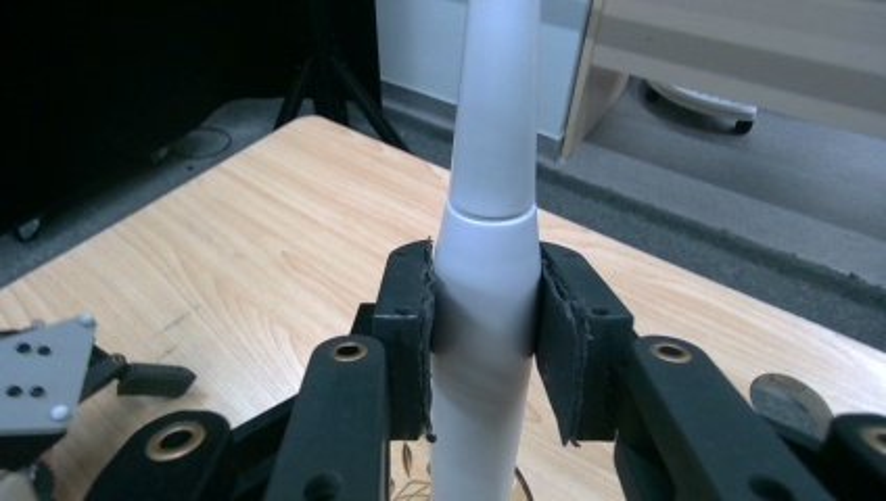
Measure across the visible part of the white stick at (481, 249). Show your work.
Physical span ≈ 1.9 cm
Edge pixels: (437, 249), (538, 251)
Span in the image = sqrt((538 - 437)^2 + (251 - 249)^2) = 101 px
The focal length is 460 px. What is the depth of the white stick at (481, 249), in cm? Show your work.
Distance from the camera = focal length * physical span / span in the image = 460 * 1.9 / 101 = 8.7 cm
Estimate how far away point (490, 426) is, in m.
0.107
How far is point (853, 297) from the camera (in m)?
1.103
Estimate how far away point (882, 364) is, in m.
0.323
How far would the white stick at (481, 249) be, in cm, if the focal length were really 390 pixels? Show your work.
Distance from the camera = focal length * physical span / span in the image = 390 * 1.9 / 101 = 7.3 cm
